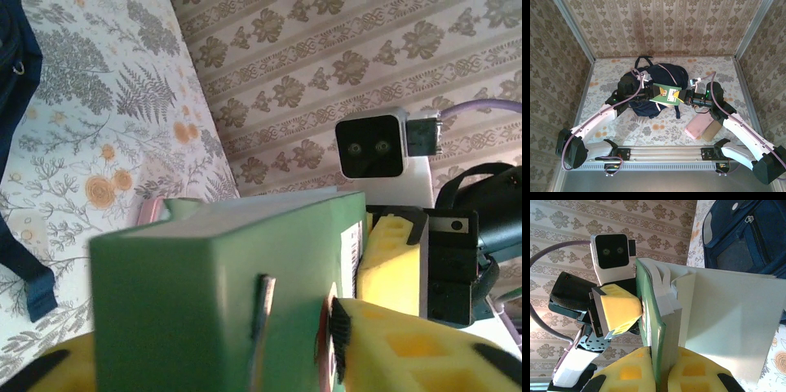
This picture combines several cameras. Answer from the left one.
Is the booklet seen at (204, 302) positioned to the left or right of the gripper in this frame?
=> left
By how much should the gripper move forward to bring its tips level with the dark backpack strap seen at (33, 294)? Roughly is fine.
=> 0.14 metres
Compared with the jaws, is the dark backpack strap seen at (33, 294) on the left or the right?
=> left
